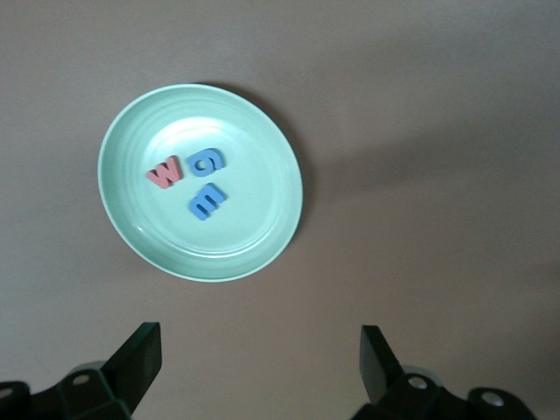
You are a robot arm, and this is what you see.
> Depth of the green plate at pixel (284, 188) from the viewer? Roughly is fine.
33 cm
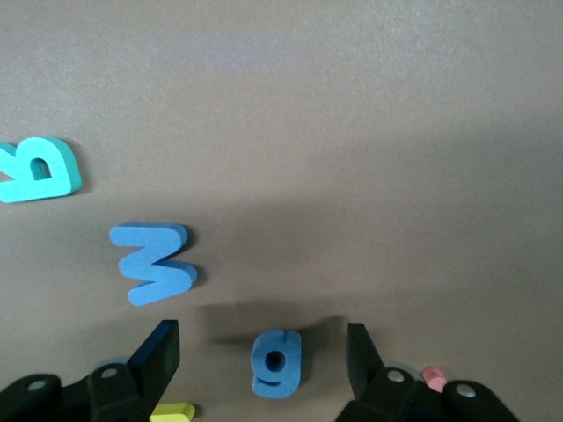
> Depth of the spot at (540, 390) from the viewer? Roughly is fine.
17 cm
